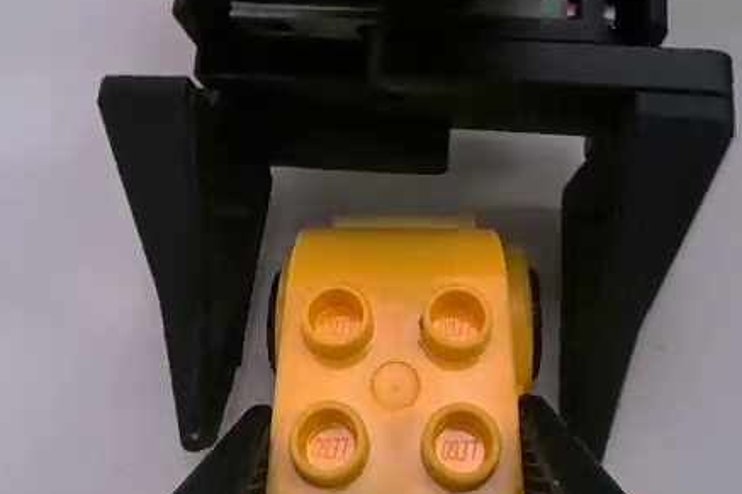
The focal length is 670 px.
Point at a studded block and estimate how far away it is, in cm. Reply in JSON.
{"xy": [396, 379], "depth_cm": 8.7}
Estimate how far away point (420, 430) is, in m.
0.084
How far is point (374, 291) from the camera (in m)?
0.094
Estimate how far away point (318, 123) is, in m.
0.166
